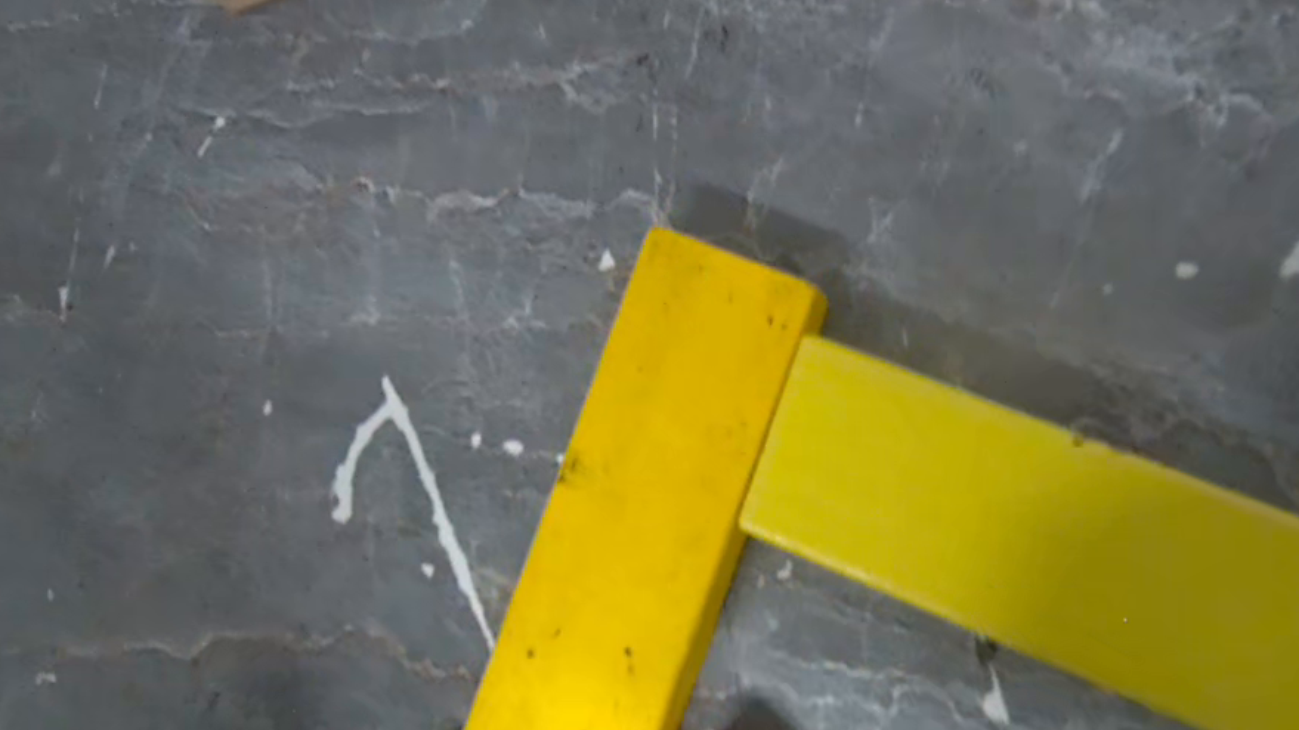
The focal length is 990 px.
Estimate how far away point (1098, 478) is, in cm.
13.8
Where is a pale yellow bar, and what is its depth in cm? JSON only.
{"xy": [1088, 574], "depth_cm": 13.7}
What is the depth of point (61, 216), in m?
0.20
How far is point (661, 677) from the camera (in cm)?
14.8
